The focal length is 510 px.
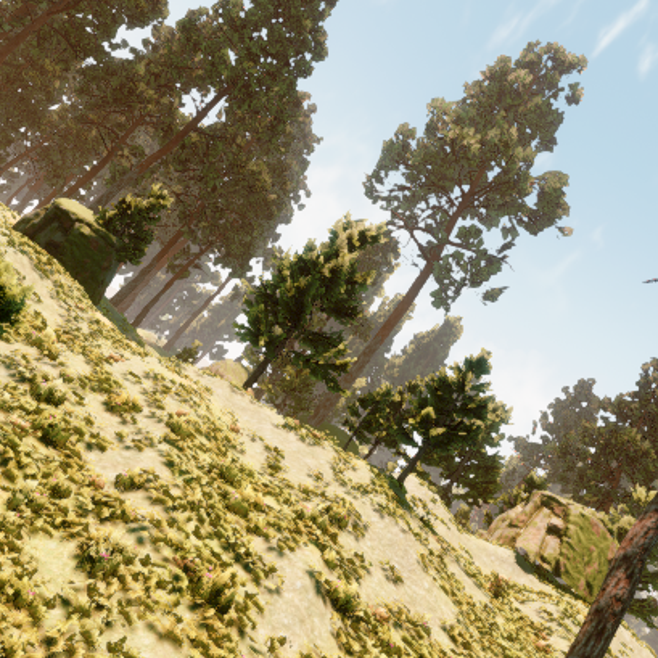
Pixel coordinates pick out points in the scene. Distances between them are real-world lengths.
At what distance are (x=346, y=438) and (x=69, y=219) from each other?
1489 inches

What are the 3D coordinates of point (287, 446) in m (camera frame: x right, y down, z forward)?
(-1.33, 3.66, 16.14)

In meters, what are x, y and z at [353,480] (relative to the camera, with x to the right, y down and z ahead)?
(0.74, 4.72, 16.21)

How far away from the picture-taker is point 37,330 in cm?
1402

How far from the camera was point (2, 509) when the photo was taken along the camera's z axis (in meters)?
7.51

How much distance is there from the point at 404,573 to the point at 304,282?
38.8 feet

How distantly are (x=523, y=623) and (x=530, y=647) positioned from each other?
220cm

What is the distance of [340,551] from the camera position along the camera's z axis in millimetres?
11998

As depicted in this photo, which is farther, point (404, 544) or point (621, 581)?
point (404, 544)

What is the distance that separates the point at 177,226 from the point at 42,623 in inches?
2676

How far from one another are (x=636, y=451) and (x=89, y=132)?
59.8m

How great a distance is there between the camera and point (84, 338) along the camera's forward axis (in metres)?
15.5

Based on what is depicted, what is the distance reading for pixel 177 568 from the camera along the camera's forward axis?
26.2ft

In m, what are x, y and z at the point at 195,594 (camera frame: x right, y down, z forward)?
(-2.01, 3.98, 7.77)

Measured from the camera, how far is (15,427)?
30.2 ft

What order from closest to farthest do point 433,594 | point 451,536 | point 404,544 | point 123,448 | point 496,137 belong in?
point 123,448
point 433,594
point 404,544
point 451,536
point 496,137

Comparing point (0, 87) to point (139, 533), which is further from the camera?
point (0, 87)

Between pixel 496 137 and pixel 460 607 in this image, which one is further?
pixel 496 137

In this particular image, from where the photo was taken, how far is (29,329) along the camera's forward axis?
44.9 ft

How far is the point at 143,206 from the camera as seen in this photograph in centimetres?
2360

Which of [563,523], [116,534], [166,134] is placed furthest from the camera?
[166,134]

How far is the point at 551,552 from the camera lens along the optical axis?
907 inches

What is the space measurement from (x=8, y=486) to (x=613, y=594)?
504 inches
